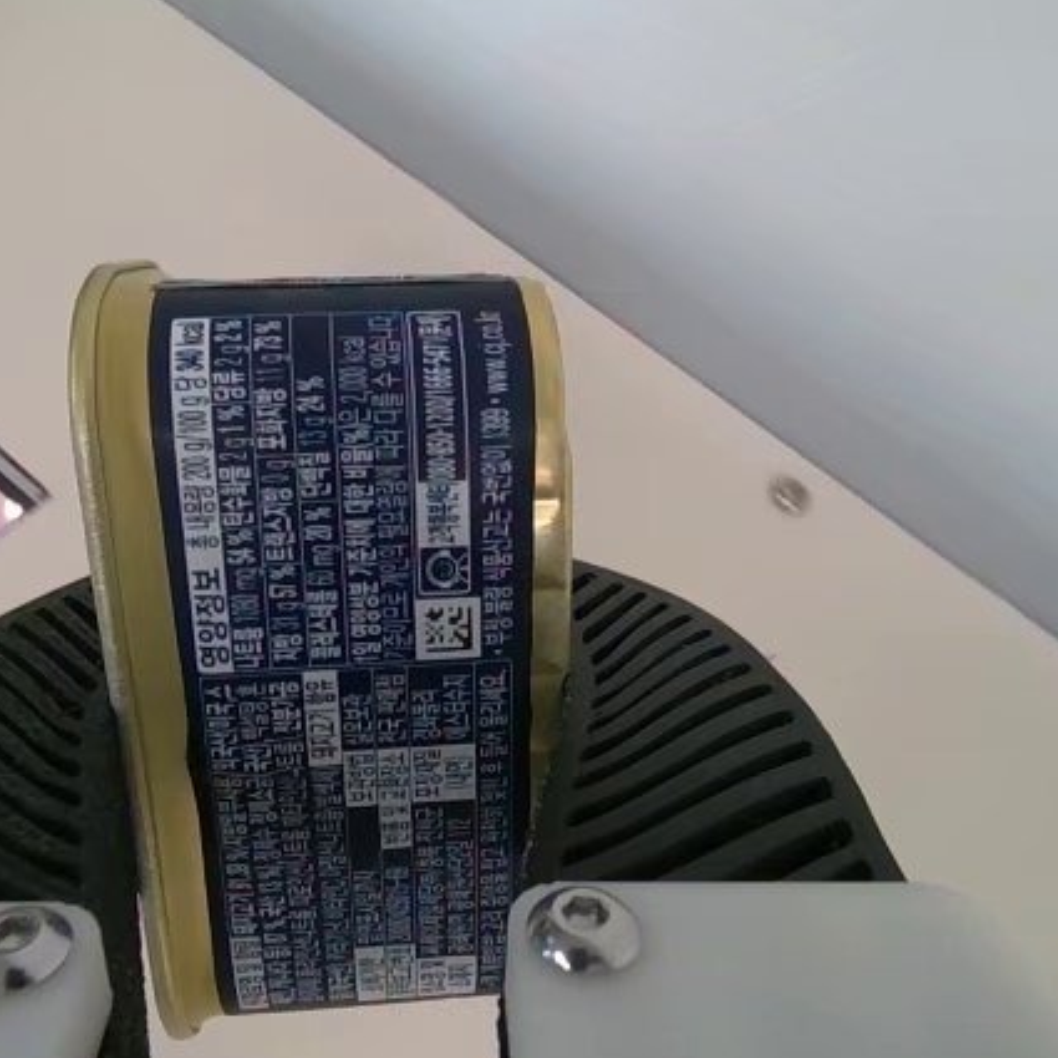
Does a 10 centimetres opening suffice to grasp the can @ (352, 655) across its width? yes
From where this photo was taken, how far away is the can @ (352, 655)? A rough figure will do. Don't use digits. ten centimetres
